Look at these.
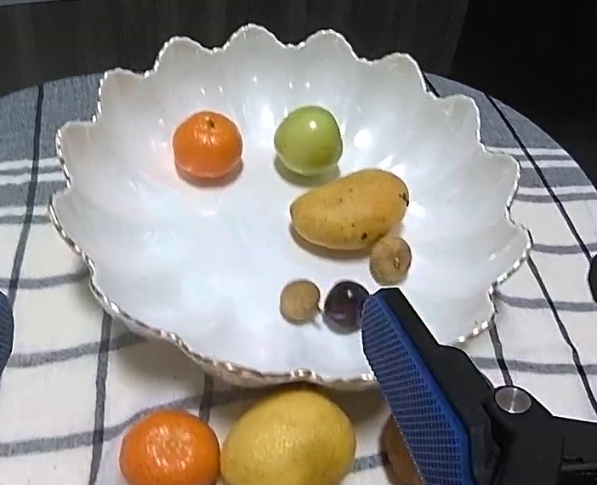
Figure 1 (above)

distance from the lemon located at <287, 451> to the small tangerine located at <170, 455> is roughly 5.1 centimetres
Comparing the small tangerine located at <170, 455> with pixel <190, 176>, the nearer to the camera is the small tangerine located at <170, 455>.
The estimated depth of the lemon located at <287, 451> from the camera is 20.9 centimetres.
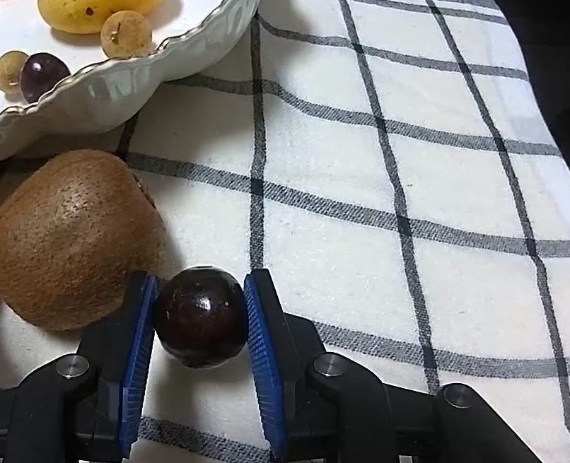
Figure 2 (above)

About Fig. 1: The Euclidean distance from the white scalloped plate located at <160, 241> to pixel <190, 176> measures 5.9 centimetres.
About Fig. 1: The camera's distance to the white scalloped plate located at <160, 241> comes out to 32.1 centimetres.
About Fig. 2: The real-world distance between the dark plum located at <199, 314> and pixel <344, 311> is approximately 6.5 centimetres.
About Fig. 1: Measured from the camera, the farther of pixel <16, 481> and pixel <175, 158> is pixel <175, 158>.
